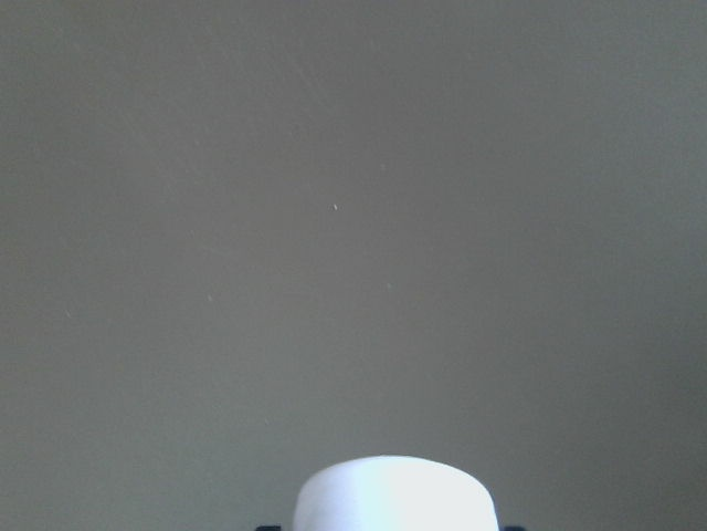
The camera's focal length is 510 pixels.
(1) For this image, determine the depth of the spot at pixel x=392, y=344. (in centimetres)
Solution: 33.5cm from the camera.
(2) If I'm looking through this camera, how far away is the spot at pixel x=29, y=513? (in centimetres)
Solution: I'd estimate 39.6cm.
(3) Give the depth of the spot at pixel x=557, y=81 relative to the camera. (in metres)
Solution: It's about 0.281m away.
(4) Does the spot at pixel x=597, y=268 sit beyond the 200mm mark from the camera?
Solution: Yep
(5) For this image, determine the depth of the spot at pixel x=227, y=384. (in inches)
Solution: Around 13.8in.
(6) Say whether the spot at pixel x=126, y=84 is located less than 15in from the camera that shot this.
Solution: Yep
